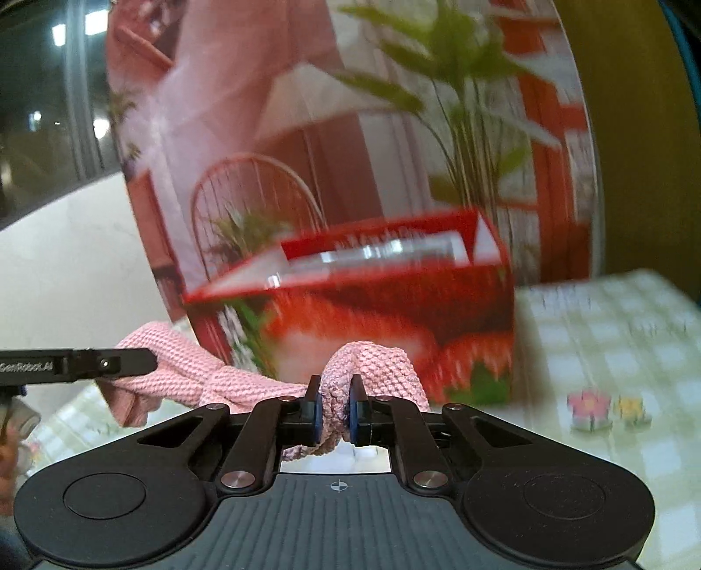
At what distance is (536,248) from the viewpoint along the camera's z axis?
1.601 ft

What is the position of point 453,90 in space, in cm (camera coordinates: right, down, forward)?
(19.1, -35.3, 42.9)

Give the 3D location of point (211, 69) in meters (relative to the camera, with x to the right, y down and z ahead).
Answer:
(-0.296, -0.555, 0.579)

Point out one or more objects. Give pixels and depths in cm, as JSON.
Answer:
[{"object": "checked tablecloth", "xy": [614, 333], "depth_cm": 26.7}]

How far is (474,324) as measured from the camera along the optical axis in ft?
0.737

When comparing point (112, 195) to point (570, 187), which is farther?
point (112, 195)

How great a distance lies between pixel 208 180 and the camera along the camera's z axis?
71.3cm

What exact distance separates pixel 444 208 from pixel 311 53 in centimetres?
38.7

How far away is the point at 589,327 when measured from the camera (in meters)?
0.296

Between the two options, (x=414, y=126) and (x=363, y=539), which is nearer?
(x=363, y=539)

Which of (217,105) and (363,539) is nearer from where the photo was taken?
(363,539)

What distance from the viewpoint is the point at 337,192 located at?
592 millimetres

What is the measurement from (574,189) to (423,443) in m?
0.533

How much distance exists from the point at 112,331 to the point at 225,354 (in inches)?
42.03

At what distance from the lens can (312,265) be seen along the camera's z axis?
46.3cm

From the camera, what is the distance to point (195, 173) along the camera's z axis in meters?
0.728

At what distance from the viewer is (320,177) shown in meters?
0.590

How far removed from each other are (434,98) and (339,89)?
0.169 m
